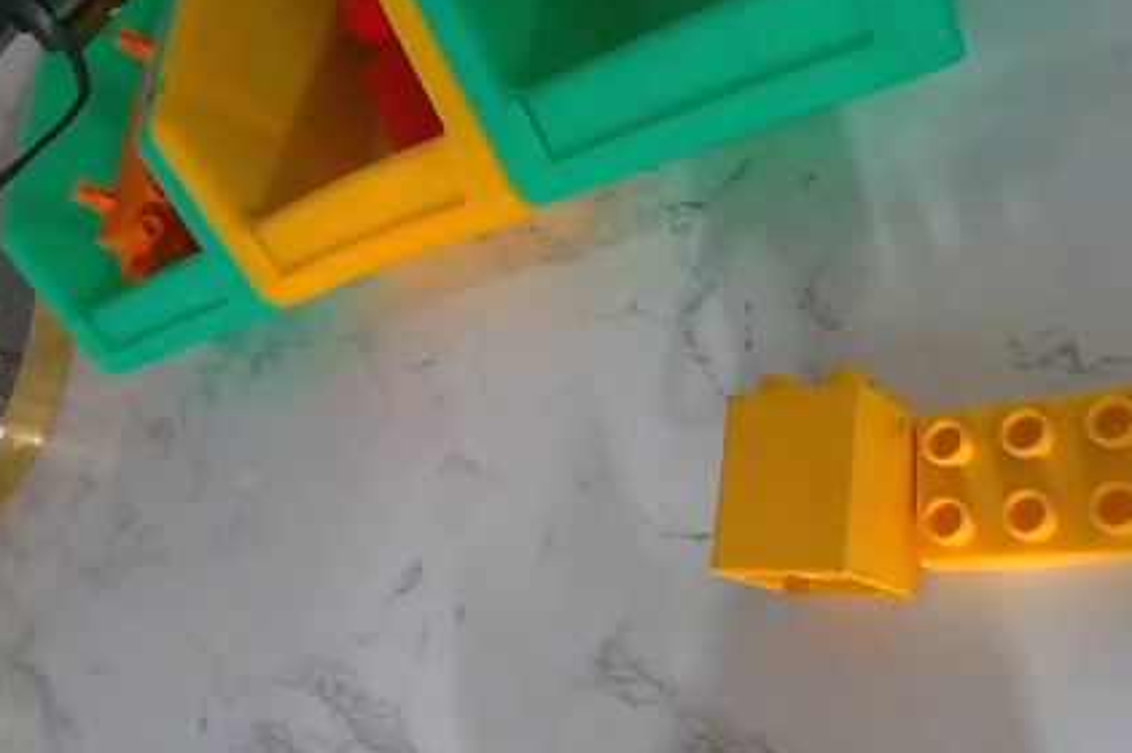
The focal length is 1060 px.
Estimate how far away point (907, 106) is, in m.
0.25
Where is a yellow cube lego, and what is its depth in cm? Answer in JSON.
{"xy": [813, 488], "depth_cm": 20.7}
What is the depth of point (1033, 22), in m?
0.24
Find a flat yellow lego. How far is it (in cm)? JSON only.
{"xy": [1101, 474], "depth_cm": 19.4}
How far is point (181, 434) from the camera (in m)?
0.44
